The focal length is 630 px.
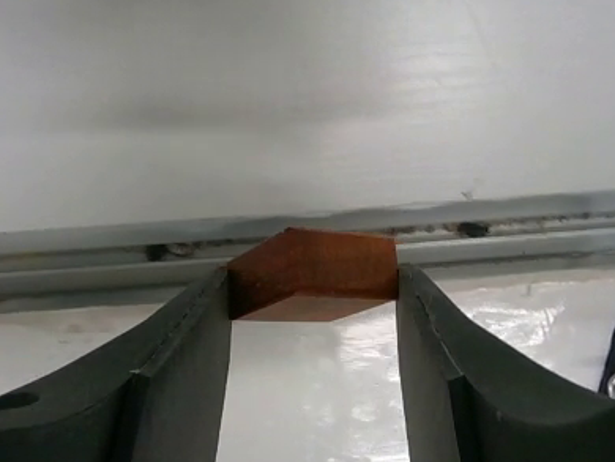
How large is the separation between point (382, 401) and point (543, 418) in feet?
0.667

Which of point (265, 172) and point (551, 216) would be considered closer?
point (265, 172)

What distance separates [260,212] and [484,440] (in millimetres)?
152

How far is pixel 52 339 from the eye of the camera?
23.6 cm

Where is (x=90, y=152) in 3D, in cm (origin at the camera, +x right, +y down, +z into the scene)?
(-6.7, -2.5, 19.5)

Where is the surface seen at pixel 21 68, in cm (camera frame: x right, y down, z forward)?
(-8.2, -4.7, 17.9)

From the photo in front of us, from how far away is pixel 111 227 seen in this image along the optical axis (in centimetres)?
21.2

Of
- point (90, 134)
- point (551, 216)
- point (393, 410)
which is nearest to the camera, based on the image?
point (90, 134)

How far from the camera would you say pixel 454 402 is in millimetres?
75

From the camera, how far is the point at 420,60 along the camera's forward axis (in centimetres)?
17.8

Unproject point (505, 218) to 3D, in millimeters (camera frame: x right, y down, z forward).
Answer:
(74, -5, 229)

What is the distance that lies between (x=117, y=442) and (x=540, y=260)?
195 millimetres

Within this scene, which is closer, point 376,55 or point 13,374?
point 376,55

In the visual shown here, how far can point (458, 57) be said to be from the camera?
17.8 cm

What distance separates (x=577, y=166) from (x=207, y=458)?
0.484 ft

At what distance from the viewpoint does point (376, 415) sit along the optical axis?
26.2 cm

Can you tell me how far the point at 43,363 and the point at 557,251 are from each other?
0.202m

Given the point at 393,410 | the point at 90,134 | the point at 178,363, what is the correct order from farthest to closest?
the point at 393,410 → the point at 90,134 → the point at 178,363

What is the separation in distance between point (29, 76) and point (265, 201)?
0.079 metres

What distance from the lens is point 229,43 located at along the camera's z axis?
0.575 feet

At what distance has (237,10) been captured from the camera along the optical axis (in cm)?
17.0

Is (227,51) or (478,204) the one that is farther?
(478,204)

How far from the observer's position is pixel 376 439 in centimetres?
27.0
